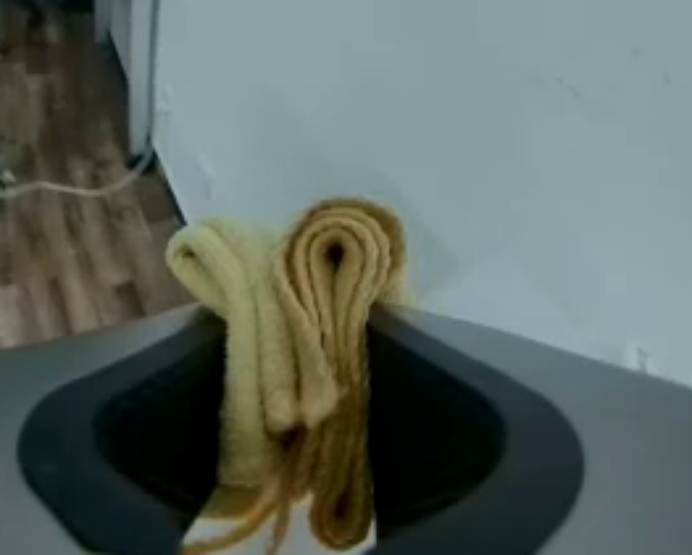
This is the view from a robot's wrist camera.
Q1. what's the real distance the cloth at (303,290) to the spot at pixel (64,43)
Use metres. Number only.
A1. 1.965

Q2. Estimate how far from the lens the cloth at (303,290) is. Use metres. Number only.
A2. 0.101

Q3. depth from camera for the spot at pixel (638,111)
Use metres. Number only.
A3. 0.216

Q4. How do the spot at pixel (11,72) and the spot at pixel (132,32) compare, which is closer to the camera?
A4. spot at pixel (132,32)

Q5. What's the depth of the spot at pixel (51,93) in this frame in metres? Number only.
A5. 1.182

Q6. Report the depth value at the spot at pixel (64,43). Use metres. Number only.
A6. 1.285

